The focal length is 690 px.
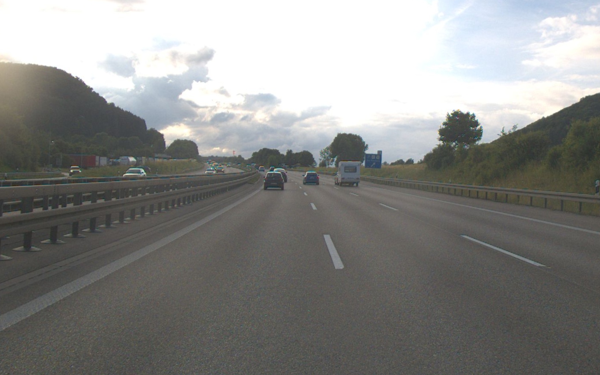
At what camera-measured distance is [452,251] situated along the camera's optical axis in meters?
13.6

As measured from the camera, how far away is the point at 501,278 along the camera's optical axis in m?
9.98

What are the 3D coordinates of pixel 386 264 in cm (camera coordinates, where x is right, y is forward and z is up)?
(144, 1147, -122)

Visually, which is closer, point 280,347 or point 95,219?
point 280,347

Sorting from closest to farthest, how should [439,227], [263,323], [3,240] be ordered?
[263,323], [3,240], [439,227]

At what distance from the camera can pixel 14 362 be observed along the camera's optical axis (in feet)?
18.3

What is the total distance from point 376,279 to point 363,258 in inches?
89.6

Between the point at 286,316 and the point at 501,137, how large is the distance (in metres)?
54.3

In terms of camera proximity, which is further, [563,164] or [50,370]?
[563,164]

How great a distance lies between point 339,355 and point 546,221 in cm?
1736

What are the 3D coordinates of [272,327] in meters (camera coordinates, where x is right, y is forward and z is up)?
(-0.26, 6.78, -1.30)

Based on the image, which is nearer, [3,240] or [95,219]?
[3,240]

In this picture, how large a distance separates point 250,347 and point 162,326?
1253 mm

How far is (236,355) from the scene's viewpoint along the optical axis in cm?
581

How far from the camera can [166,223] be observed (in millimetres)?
20004

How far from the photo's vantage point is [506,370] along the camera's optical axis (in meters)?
5.29

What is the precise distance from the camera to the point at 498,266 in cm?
1141

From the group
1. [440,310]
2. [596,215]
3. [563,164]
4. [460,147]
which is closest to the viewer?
[440,310]

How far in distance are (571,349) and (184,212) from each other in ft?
65.7

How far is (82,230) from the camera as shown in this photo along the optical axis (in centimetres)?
1667

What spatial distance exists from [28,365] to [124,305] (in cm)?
240

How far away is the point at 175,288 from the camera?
906cm

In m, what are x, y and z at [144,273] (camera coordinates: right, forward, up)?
(-2.32, 10.53, -1.22)
